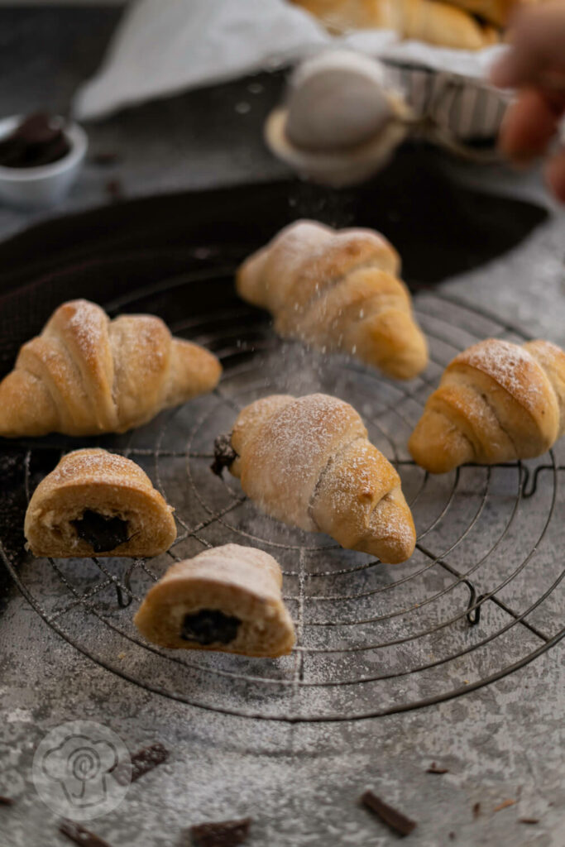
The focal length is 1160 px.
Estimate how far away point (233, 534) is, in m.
0.570
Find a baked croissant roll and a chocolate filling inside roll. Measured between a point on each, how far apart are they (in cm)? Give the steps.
Baked croissant roll: pixel (321, 473), depth ≈ 54.0 cm
Chocolate filling inside roll: pixel (209, 627), depth ≈ 49.3 cm
Gap in the image plane ≈ 8.0 cm
Depth gap = 54.0 − 49.3 = 4.7 cm
Straight-line distance = √(gap in the image plane² + depth gap²) = √(8.0² + 4.7²) = 9.3 cm
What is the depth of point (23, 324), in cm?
65.0
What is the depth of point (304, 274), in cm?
65.3
